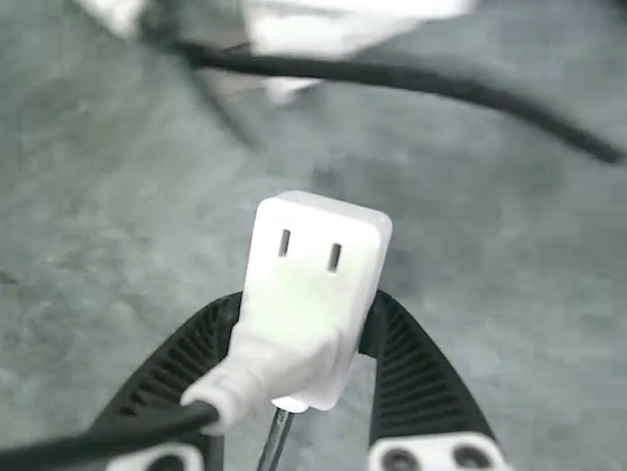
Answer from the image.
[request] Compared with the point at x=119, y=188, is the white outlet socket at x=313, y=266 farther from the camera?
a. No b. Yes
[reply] a
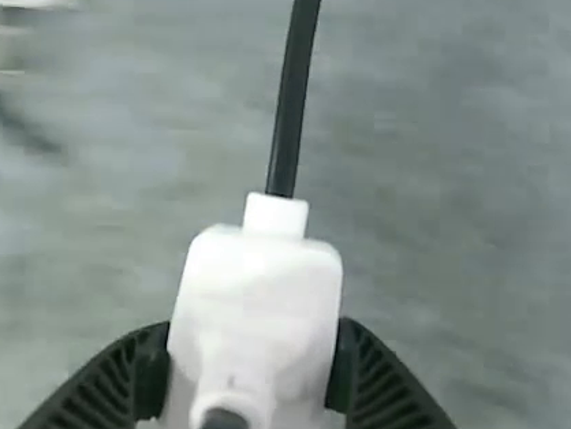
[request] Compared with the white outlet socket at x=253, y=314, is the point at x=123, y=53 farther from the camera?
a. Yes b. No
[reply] a
